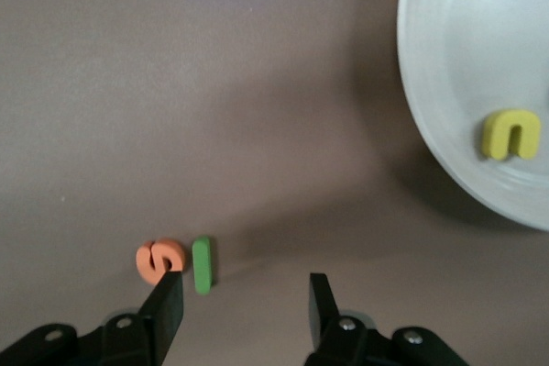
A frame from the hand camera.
To be level with the beige plate near (444, 133), the gripper must still advance 0.009m.
Laterally, the beige plate near (444, 133) lies away from the gripper tips by 0.092m to the right.
In image space, the end effector points at the beige plate near (444, 133) after moving up.
